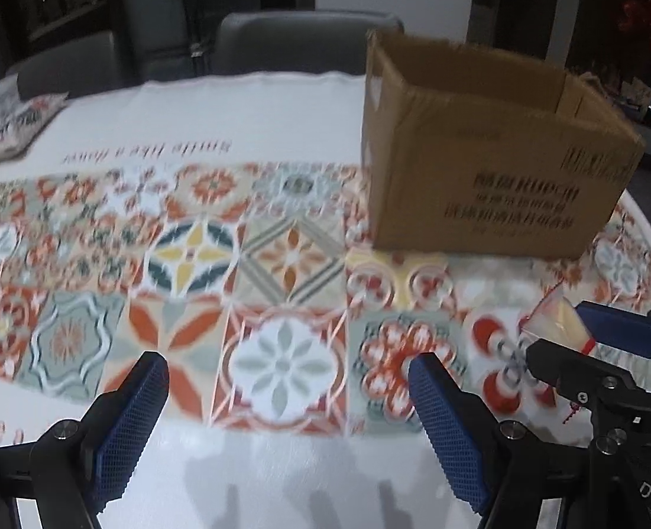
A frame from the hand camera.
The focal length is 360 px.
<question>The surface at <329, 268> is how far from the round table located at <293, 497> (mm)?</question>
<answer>That's roughly 181 millimeters.</answer>
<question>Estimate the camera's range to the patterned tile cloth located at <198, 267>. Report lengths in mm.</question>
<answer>298 millimeters.</answer>
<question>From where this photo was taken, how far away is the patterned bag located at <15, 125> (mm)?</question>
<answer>Roughly 419 millimeters from the viewpoint.</answer>
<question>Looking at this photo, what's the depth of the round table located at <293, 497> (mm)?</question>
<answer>It's 187 millimeters away.</answer>
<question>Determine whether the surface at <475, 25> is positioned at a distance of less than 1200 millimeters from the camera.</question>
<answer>no</answer>
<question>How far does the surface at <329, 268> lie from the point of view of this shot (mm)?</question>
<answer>It's roughly 303 millimeters from the lens.</answer>
